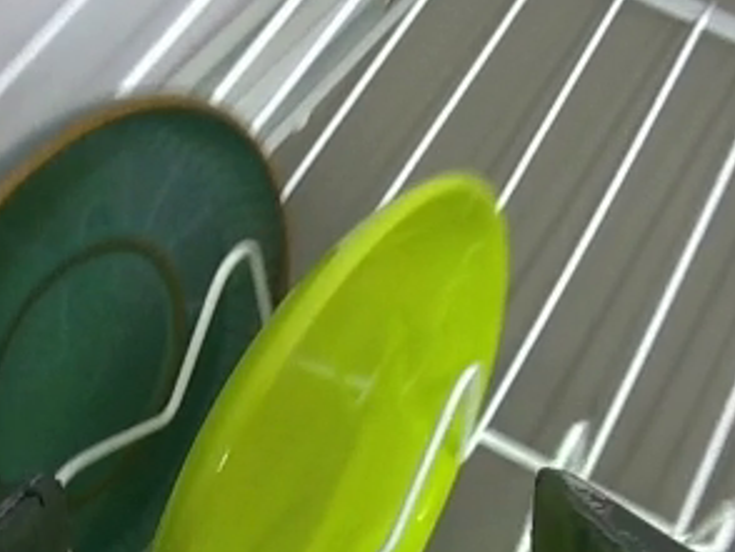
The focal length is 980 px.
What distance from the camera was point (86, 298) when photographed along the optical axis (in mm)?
214

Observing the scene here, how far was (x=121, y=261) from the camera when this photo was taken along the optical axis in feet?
0.724

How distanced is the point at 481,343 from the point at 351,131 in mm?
117

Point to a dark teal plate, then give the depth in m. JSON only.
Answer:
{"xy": [63, 370], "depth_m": 0.213}

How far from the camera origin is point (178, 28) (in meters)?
0.338

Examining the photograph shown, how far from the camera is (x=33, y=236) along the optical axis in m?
0.191

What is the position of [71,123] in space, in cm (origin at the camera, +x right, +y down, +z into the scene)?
(-5.7, -2.9, 18.7)

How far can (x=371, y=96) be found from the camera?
344 mm

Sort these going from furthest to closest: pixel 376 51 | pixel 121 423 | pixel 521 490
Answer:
pixel 376 51
pixel 521 490
pixel 121 423

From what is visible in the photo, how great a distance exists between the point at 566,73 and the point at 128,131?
0.657ft

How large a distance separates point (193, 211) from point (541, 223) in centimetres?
13.8

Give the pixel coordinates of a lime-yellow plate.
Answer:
(313, 495)

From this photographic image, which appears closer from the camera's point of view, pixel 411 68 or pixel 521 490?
pixel 521 490

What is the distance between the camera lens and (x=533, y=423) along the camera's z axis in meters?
0.300

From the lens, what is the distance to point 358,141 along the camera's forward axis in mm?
336

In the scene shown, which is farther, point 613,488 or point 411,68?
point 411,68

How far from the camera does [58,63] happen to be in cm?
30.4

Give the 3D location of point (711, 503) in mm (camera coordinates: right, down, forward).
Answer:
(103, 69, 296)

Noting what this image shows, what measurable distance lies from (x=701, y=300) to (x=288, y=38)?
0.166 metres
